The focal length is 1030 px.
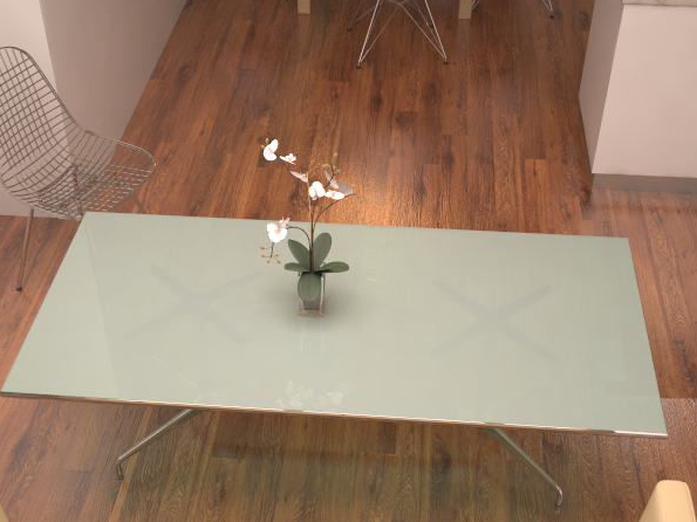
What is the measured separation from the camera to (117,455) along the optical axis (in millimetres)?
3457

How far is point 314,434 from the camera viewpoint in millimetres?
3549

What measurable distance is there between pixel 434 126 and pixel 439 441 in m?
2.20

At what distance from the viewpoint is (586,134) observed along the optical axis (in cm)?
504

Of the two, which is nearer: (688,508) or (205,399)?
(688,508)

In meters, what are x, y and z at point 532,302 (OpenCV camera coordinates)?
(0.57, 0.13, 3.25)

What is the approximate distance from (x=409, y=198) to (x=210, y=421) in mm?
1642

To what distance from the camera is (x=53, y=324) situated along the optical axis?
3144mm

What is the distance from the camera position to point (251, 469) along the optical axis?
3410 millimetres

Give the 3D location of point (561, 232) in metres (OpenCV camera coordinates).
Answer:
(0.92, -0.12, 4.57)

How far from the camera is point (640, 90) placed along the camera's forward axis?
4.55m

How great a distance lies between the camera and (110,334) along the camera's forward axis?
122 inches

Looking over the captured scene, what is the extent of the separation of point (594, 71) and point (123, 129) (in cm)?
228

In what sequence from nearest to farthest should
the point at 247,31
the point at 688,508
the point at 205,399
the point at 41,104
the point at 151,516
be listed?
the point at 688,508, the point at 205,399, the point at 151,516, the point at 41,104, the point at 247,31

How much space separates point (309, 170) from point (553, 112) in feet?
4.42

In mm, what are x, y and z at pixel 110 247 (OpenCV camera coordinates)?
(-795, -44, 3476)

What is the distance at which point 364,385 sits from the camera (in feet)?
9.62

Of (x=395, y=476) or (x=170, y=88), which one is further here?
(x=170, y=88)

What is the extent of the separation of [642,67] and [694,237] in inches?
29.4

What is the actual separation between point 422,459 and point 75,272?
1.31 m

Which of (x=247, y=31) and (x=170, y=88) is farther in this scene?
(x=247, y=31)

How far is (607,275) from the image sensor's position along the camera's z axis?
11.0 ft

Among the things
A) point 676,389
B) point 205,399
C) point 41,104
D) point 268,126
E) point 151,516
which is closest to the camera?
point 205,399
